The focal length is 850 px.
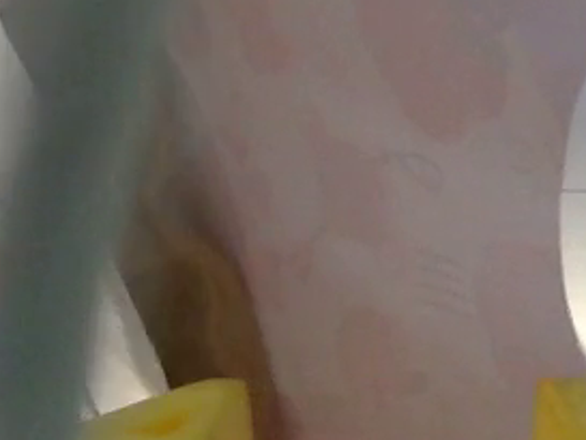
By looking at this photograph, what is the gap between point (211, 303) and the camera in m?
0.371

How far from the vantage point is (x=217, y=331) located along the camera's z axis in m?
0.371

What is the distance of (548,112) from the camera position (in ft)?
0.759

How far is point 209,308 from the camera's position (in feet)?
1.214

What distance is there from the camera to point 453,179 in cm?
26.9

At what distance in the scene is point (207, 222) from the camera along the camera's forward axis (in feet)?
1.229

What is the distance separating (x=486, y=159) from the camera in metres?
0.257

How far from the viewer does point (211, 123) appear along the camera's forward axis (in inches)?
14.67

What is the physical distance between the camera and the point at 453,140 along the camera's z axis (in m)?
0.266
